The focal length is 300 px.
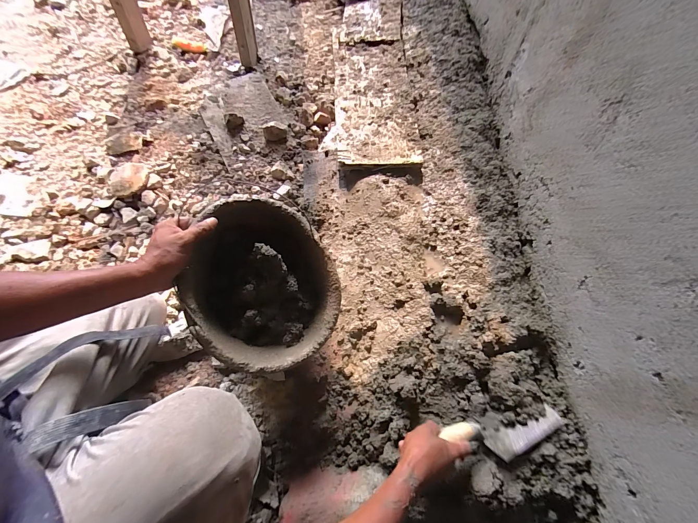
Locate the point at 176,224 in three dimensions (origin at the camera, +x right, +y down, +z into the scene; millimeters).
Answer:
(-269, -58, 468)

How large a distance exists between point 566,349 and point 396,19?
102.9 centimetres

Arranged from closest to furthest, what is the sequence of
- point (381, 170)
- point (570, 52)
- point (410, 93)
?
point (570, 52) < point (381, 170) < point (410, 93)

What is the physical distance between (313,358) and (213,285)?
0.257m

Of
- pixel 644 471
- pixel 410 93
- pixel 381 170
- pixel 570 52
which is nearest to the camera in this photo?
pixel 644 471

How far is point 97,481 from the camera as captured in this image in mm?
252

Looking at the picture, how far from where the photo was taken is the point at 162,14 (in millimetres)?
945

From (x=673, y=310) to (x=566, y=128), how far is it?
0.359 metres

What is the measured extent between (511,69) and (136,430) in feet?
3.202

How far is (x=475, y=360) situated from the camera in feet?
1.931

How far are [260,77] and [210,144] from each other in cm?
26.9

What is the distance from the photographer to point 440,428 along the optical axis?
514 mm

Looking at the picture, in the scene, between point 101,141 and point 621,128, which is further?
point 101,141

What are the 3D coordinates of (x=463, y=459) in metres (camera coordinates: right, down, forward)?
(0.209, 0.360, 0.548)

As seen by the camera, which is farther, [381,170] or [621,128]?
[381,170]

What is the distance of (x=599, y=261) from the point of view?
49.9 centimetres

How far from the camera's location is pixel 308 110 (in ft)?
2.822

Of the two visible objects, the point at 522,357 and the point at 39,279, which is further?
the point at 522,357

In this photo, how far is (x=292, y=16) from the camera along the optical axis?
98.8 cm

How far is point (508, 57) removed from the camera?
0.743 metres

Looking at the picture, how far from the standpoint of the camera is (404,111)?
81.8 cm

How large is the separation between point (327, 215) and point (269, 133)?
0.293m

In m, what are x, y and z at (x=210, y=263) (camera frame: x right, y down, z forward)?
(-0.254, 0.003, 0.551)
